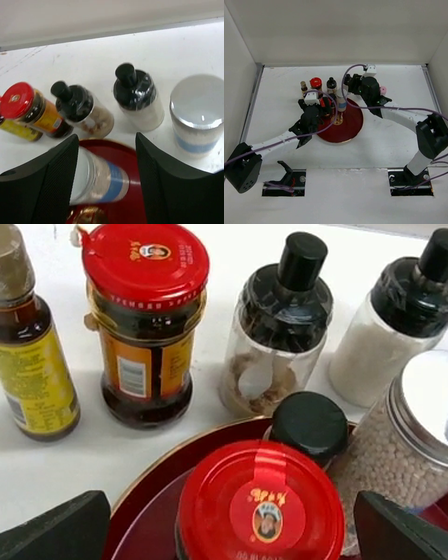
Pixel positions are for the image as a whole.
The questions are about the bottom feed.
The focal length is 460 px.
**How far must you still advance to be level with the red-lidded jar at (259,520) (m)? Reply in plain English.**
Estimated 0.009 meters.

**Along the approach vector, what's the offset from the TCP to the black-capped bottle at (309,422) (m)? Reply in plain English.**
That'd be 0.081 meters.

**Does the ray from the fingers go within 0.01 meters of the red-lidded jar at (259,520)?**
Nope

